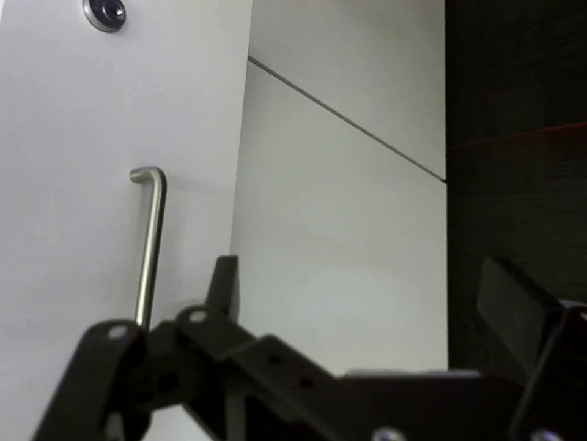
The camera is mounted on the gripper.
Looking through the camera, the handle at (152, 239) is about 22.1 cm away.
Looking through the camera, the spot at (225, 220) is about 29.4 cm away.
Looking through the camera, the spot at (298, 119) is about 47.2 cm away.
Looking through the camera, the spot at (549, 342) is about 10.0 cm away.
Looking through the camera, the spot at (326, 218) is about 49.8 cm away.
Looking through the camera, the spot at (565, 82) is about 75.5 cm away.
